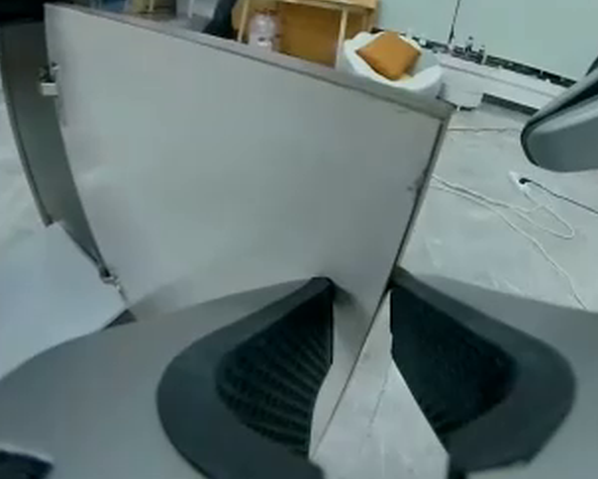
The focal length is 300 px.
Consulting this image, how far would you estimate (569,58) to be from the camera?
1.946 metres

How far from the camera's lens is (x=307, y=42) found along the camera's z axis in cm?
283.3

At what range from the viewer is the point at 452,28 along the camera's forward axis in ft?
7.758

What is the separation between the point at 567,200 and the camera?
123.9 centimetres

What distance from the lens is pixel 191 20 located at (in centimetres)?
294.3

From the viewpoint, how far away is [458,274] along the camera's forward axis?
92.4 cm

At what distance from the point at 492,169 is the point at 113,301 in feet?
5.694

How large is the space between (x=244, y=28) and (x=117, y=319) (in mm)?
3275

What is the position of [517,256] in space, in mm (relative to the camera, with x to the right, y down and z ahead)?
(798, 115, 978)

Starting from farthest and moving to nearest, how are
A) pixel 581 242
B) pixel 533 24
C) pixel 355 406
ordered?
1. pixel 533 24
2. pixel 581 242
3. pixel 355 406

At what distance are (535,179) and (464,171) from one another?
1.606 feet

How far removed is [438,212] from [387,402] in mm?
769

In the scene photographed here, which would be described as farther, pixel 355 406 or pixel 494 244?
pixel 494 244

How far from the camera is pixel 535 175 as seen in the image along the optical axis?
142.2 cm

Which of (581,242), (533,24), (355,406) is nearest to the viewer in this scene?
(355,406)

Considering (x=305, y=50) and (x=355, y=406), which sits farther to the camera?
(x=305, y=50)

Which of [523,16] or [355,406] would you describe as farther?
[523,16]

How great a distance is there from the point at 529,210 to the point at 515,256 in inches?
15.00

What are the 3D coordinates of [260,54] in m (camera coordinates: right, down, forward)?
(-0.015, -0.060, 0.087)

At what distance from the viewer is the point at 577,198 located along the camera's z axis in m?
1.256

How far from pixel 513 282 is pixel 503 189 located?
2.084 ft

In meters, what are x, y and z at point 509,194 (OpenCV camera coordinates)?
(1.026, -0.158, 1.258)

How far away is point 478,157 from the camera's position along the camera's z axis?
153.6cm
